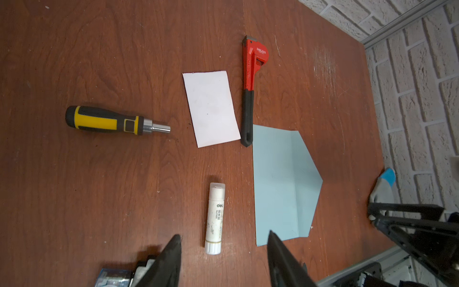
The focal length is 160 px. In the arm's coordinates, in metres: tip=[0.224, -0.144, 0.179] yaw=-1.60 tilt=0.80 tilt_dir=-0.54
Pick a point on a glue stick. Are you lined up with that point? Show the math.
Glue stick: pixel (214, 221)
Where the gripper would land if lowered vertically: (172, 208)
Error right in the picture ≈ 0.060 m
Error up in the picture ≈ -0.019 m
Picture right, in the arm's axes = (cos(yaw), sin(yaw)) = (cos(-1.60), sin(-1.60)) = (-0.029, -1.000)
Picture up, in the arm's axes = (-sin(yaw), cos(yaw)) = (1.000, -0.029)
Move = error right · picture right + error up · picture up = 0.060 · (-0.029, -1.000) + (-0.019) · (1.000, -0.029) = (-0.021, -0.059) m
Goal = tip + move = (0.224, -0.144) + (-0.021, -0.059) = (0.203, -0.203) m
Distance to move = √((-0.021)² + (-0.059)²) = 0.063 m
Lined up (within 0.02 m)? 0.063 ≥ 0.02, so no
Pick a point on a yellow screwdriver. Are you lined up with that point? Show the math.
Yellow screwdriver: pixel (111, 121)
Where the gripper would land if lowered vertically: (172, 208)
Error right in the picture ≈ -0.085 m
Error up in the picture ≈ 0.107 m
Picture right, in the arm's axes = (cos(yaw), sin(yaw)) = (cos(-1.60), sin(-1.60)) = (-0.029, -1.000)
Picture up, in the arm's axes = (-sin(yaw), cos(yaw)) = (1.000, -0.029)
Move = error right · picture right + error up · picture up = -0.085 · (-0.029, -1.000) + 0.107 · (1.000, -0.029) = (0.109, 0.082) m
Goal = tip + move = (0.224, -0.144) + (0.109, 0.082) = (0.333, -0.062) m
Distance to move = √(0.109² + 0.082²) = 0.136 m
Lined up (within 0.02 m)? 0.136 ≥ 0.02, so no
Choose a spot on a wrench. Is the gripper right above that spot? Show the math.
Wrench: pixel (249, 86)
Where the gripper would land if lowered vertically: (172, 208)
Error right in the picture ≈ 0.137 m
Error up in the picture ≈ 0.219 m
Picture right, in the arm's axes = (cos(yaw), sin(yaw)) = (cos(-1.60), sin(-1.60)) = (-0.029, -1.000)
Picture up, in the arm's axes = (-sin(yaw), cos(yaw)) = (1.000, -0.029)
Move = error right · picture right + error up · picture up = 0.137 · (-0.029, -1.000) + 0.219 · (1.000, -0.029) = (0.215, -0.143) m
Goal = tip + move = (0.224, -0.144) + (0.215, -0.143) = (0.439, -0.287) m
Distance to move = √(0.215² + (-0.143)²) = 0.258 m
Lined up (within 0.02 m)? 0.258 ≥ 0.02, so no
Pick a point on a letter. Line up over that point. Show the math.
Letter: pixel (210, 109)
Where the gripper would land if lowered vertically: (172, 208)
Error right in the picture ≈ 0.055 m
Error up in the picture ≈ 0.159 m
Picture right, in the arm's axes = (cos(yaw), sin(yaw)) = (cos(-1.60), sin(-1.60)) = (-0.029, -1.000)
Picture up, in the arm's axes = (-sin(yaw), cos(yaw)) = (1.000, -0.029)
Move = error right · picture right + error up · picture up = 0.055 · (-0.029, -1.000) + 0.159 · (1.000, -0.029) = (0.157, -0.060) m
Goal = tip + move = (0.224, -0.144) + (0.157, -0.060) = (0.381, -0.204) m
Distance to move = √(0.157² + (-0.060)²) = 0.168 m
Lined up before the move (within 0.02 m)? 0.168 ≥ 0.02, so no
